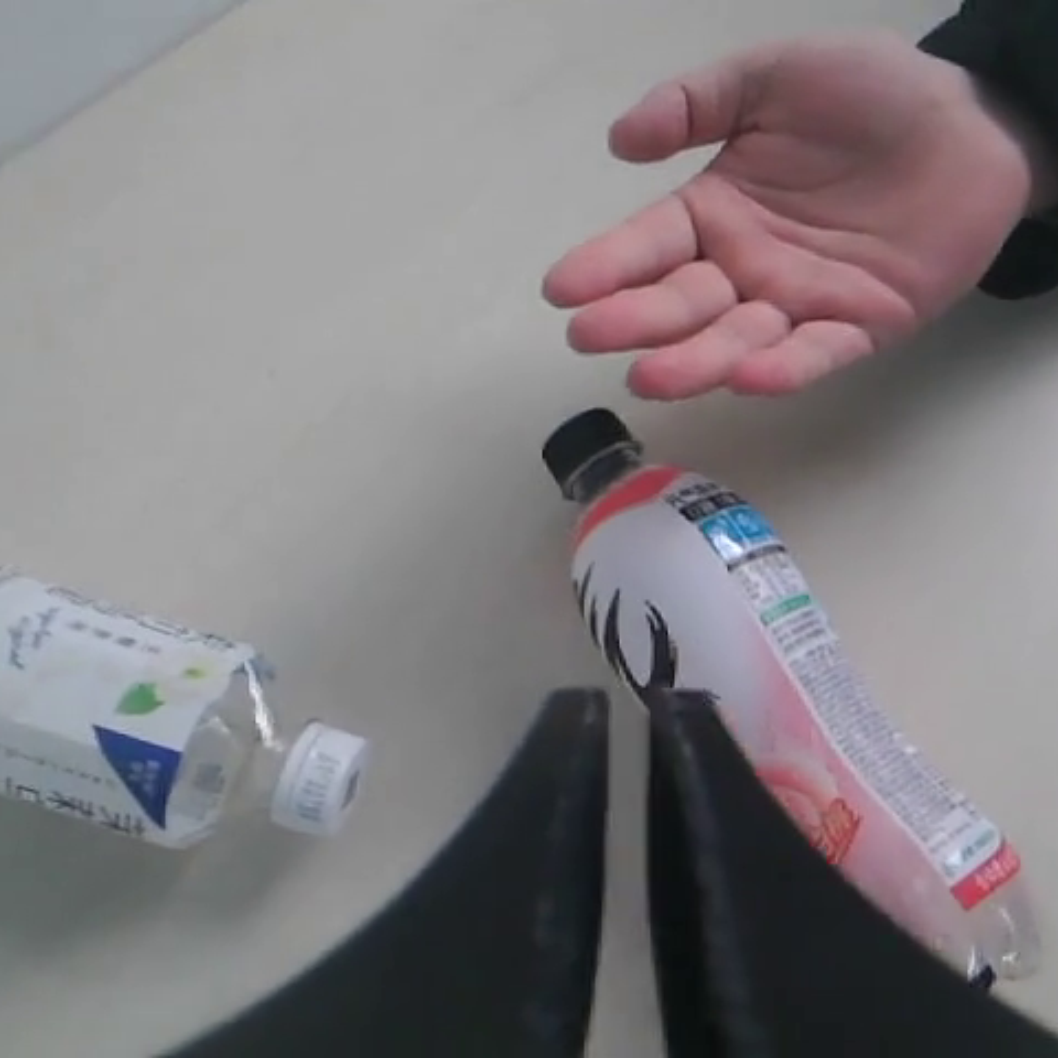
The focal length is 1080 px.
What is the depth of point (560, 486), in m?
0.363
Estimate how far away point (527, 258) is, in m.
0.448
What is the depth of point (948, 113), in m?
0.308
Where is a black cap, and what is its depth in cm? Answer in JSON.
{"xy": [596, 430], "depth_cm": 35.8}
